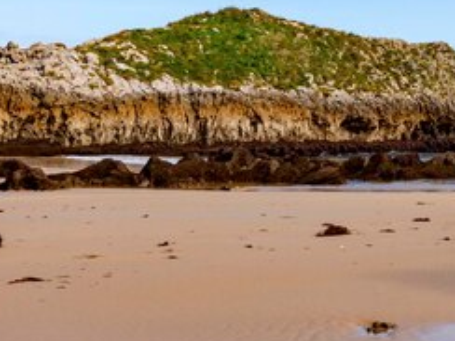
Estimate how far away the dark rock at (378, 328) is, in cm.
650.4
